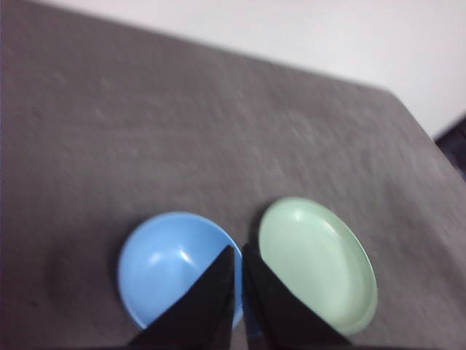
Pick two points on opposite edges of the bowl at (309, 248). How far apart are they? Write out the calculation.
True size ≈ 20.5 cm
Edge pixels: (271, 206), (371, 317)
Apparent size = sqrt((371 - 271)^2 + (317 - 206)^2) = 149 px
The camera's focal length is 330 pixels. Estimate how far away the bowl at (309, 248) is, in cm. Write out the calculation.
Distance = focal length * true size / apparent size = 330 * 20.5 / 149 = 45.4 cm
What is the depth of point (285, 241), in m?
0.488
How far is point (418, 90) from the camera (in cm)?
114.8
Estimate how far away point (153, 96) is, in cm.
55.3
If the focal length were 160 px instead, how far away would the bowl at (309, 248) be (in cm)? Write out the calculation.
Distance = focal length * true size / apparent size = 160 * 20.5 / 149 = 22.0 cm
